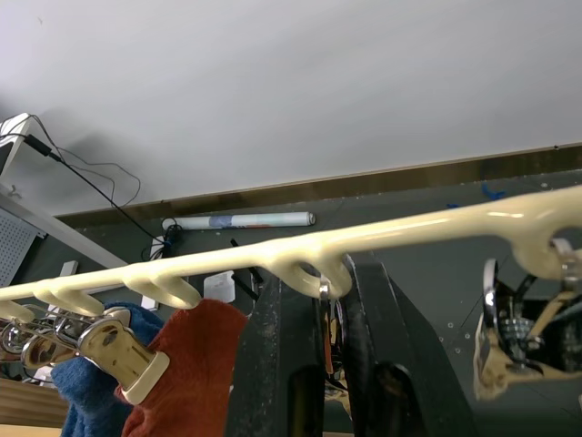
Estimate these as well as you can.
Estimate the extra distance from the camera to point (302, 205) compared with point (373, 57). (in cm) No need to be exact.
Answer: 42 cm
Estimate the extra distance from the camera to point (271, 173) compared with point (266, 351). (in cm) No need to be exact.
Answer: 100 cm
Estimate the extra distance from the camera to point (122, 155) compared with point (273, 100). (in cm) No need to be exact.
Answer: 23 cm
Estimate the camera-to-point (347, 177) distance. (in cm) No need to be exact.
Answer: 102 cm
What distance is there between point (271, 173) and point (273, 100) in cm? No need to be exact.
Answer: 27 cm
